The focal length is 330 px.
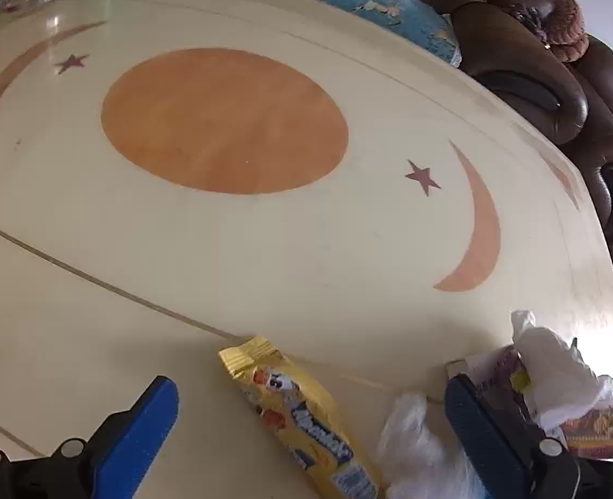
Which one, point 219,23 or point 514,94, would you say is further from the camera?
point 514,94

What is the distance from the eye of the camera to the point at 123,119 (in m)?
0.211

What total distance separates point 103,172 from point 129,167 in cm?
1.8

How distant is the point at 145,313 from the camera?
0.155m

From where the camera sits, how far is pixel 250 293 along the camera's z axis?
0.590 feet

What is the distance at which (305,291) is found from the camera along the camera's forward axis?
191 millimetres

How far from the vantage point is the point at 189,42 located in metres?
0.284

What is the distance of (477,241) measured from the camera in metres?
0.267

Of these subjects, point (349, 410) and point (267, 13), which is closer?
point (349, 410)

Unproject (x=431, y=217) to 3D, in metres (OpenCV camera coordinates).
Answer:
(0.102, -0.028, 0.260)

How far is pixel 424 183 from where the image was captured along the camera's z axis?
278 millimetres

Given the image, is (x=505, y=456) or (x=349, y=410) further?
(x=349, y=410)

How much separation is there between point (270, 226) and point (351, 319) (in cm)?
7.5

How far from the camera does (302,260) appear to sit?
0.657 feet

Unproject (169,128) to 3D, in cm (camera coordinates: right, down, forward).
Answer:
(-10.0, -9.0, 21.8)

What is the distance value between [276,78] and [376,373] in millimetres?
267

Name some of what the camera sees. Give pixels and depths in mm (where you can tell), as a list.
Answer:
- yellow snack wrapper (308,433): 130 mm
- cream table (227,255): 186 mm
- clear plastic bag (422,487)

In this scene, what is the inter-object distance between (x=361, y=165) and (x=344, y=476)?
220 millimetres
